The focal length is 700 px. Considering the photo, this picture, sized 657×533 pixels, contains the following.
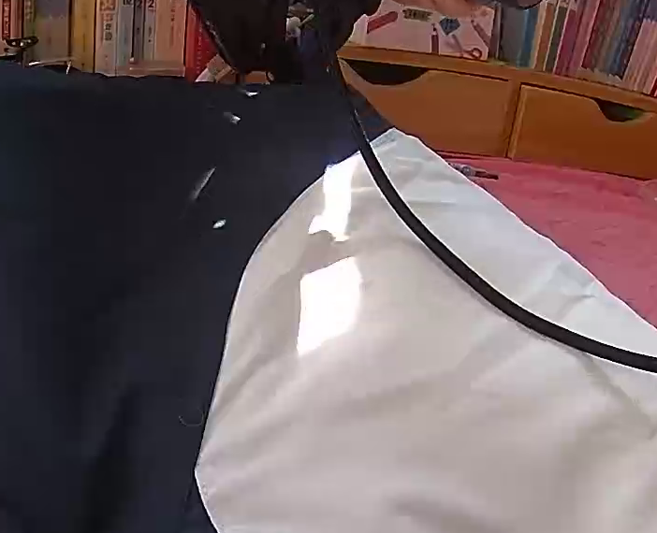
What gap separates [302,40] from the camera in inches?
12.01

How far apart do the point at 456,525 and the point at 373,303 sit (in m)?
0.067

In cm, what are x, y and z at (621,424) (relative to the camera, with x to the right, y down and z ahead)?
(7.4, 3.7, 16.1)

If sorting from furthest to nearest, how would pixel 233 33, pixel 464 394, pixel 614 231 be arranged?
pixel 614 231 → pixel 233 33 → pixel 464 394

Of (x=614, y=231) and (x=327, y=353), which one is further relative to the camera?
(x=614, y=231)

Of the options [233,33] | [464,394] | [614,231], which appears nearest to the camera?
[464,394]

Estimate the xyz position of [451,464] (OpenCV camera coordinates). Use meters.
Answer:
(0.026, 0.042, 0.143)

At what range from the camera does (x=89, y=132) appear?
208 mm

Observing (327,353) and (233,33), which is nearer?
(327,353)

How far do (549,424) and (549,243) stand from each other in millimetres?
113

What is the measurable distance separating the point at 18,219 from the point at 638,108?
0.612m

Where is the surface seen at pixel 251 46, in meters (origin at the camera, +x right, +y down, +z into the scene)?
(-0.034, -0.100, 0.305)

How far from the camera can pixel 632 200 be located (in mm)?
585

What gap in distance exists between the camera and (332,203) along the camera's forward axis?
8.73 inches

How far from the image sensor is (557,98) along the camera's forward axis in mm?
593

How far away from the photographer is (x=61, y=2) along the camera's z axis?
0.487 m

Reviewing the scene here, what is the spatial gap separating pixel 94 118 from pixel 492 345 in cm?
13.8

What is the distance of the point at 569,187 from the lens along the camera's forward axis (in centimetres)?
56.8

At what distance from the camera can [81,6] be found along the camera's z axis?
486 mm

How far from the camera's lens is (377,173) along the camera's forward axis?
243 mm

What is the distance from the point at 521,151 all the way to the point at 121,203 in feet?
1.543

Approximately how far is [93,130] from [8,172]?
0.031 metres
